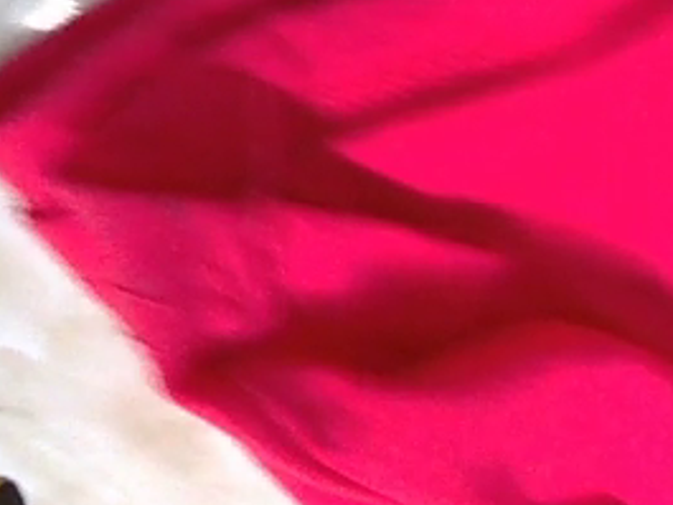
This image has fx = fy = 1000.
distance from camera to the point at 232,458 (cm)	19.7
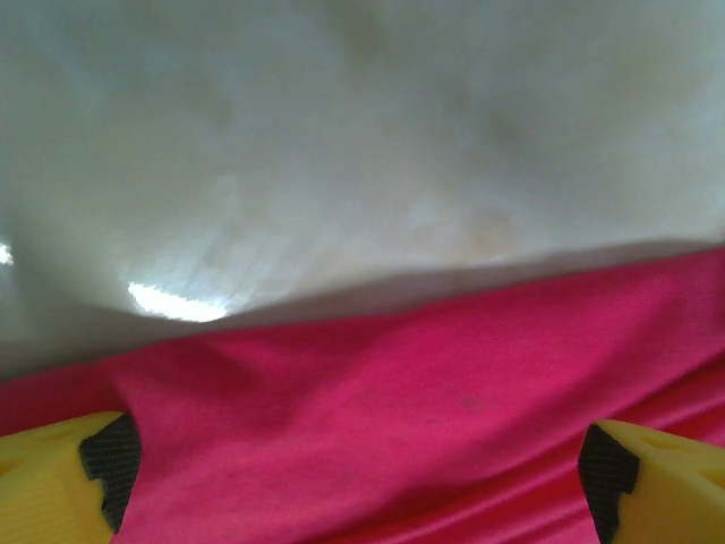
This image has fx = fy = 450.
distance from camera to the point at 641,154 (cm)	10.8
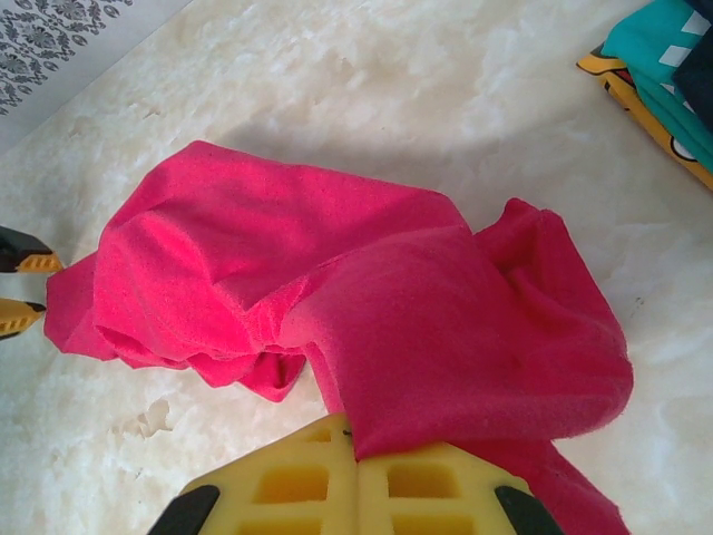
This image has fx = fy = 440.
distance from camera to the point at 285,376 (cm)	28.8
